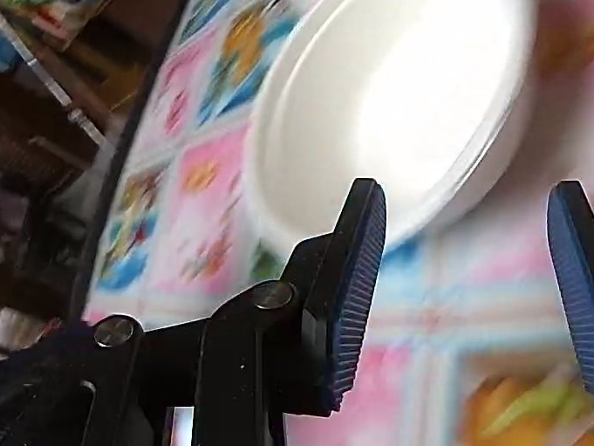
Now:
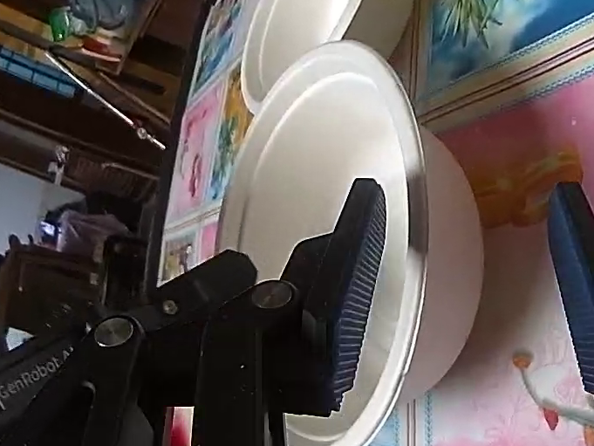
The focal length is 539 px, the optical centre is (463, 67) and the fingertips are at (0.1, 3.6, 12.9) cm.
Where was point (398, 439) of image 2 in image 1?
[419, 279]
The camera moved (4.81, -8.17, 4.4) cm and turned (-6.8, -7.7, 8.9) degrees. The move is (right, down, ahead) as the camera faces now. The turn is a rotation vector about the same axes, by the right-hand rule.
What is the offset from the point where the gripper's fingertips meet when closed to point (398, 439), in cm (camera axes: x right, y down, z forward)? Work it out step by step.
Match in image 1: (419, 279)
Lens distortion: too large to triangulate
Estimated depth ≈ 17.0 cm
Right of the camera ≈ -2.5 cm
Down from the camera ≈ 14.3 cm
Offset = (right, down, depth) - fingertips = (-2.5, 14.3, 17.0) - (0.1, 3.6, 12.9) = (-2.6, 10.7, 4.1) cm
Is that point where the fingertips would close? no
